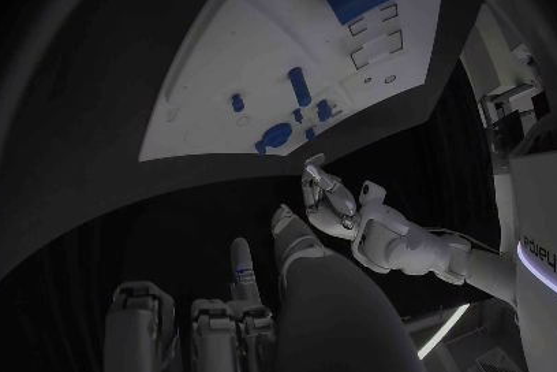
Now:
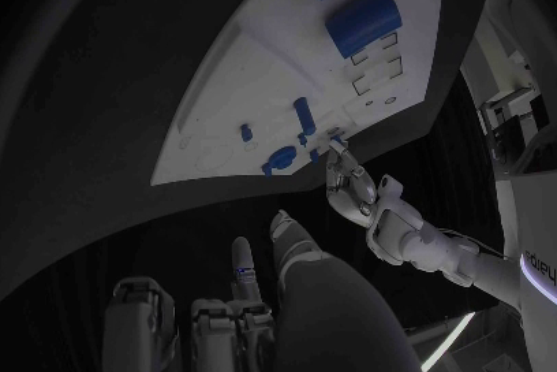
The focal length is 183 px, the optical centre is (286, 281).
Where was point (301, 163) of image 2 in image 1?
[296, 143]
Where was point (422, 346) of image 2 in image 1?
[417, 335]
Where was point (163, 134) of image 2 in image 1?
[150, 105]
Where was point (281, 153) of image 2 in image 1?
[276, 130]
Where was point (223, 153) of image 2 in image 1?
[214, 128]
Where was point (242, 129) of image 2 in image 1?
[233, 99]
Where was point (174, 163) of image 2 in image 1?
[162, 137]
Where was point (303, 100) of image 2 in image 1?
[299, 71]
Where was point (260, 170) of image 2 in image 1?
[253, 148]
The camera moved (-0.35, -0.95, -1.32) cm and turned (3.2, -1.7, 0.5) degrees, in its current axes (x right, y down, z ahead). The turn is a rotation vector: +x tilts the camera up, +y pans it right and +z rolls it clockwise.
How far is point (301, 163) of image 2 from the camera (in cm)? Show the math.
In image 1: (296, 143)
Lens distortion: too large to triangulate
Depth by eye: about 45.8 cm
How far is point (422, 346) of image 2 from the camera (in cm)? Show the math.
In image 1: (417, 335)
Lens distortion: too large to triangulate
Depth by eye: about 219.8 cm
